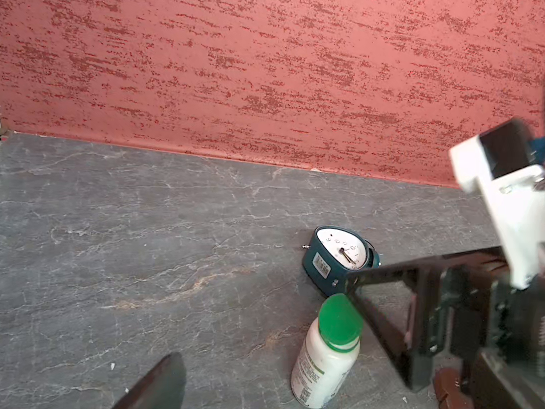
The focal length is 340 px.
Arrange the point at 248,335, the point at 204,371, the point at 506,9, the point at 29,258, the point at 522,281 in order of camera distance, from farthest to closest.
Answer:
1. the point at 506,9
2. the point at 29,258
3. the point at 248,335
4. the point at 204,371
5. the point at 522,281

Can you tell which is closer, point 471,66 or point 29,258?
point 29,258

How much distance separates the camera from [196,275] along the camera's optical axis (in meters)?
0.46

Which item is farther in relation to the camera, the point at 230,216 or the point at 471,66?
the point at 471,66

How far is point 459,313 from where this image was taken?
172 mm

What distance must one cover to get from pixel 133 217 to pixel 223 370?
0.25m

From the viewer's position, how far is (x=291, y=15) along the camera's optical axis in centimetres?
53.2

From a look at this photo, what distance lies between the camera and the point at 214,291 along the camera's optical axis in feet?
1.46

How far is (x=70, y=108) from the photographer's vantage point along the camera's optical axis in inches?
24.49

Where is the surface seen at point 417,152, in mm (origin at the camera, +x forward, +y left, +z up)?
(712, -329, 109)

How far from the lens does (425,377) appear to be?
0.603 feet

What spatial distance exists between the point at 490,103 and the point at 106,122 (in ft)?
2.47

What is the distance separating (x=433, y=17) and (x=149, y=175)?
21.58 inches

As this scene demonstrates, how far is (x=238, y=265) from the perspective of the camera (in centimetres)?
48.0

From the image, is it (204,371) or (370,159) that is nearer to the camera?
(204,371)

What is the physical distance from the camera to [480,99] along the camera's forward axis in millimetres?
637

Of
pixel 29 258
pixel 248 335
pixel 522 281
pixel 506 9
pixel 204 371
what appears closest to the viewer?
pixel 522 281

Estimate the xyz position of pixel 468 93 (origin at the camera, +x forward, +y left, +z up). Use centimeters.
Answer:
(62.9, -40.7, 21.6)

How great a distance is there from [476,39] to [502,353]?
1.963 feet

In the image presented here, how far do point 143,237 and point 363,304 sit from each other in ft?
1.15

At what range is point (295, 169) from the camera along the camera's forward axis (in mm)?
681

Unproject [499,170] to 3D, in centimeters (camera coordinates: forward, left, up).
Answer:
(17.0, -12.8, 1.8)

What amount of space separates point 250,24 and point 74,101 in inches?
12.58
